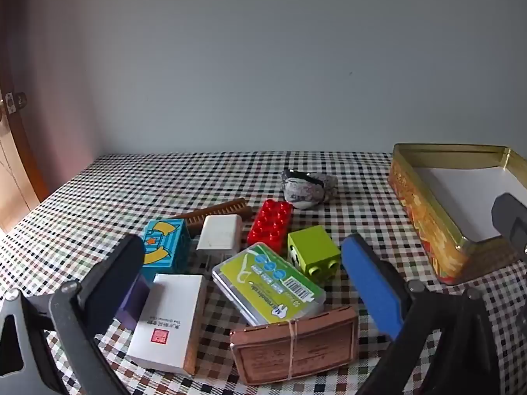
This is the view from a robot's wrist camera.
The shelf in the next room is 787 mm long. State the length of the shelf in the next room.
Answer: 787 mm
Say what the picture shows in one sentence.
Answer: A robot gripper faces a group of small, colourful objects on a checkered cloth, with a gold-rimmed tray off to the right.
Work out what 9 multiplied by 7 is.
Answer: 63
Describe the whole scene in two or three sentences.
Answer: Several small boxes, blocks and other items are clustered on a surface covered by a checkered cloth. Dark gripper fingers reach in from the lower edges, and a gold-rimmed tray with a pale inside sits at the right. A plain grey wall is behind, with part of a wooden door or frame at the left.
I'd like to know the width of the grey stone at pixel [308, 190]. (in meters)
Answer: Something like 0.043 m.
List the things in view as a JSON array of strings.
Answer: ["white box with a red mark", "blue and yellow box", "purple block", "small white object", "brown ridged stick", "red studded brick", "green block", "green and blue package", "reddish-brown block with a band around it", "grey crumpled object", "gold-rimmed tray", "checkered cloth", "gripper fingers"]
Which is closest to the camera between the red brick at pixel [271, 223] and the green block at pixel [313, 250]?
Answer: Looks like the green block.
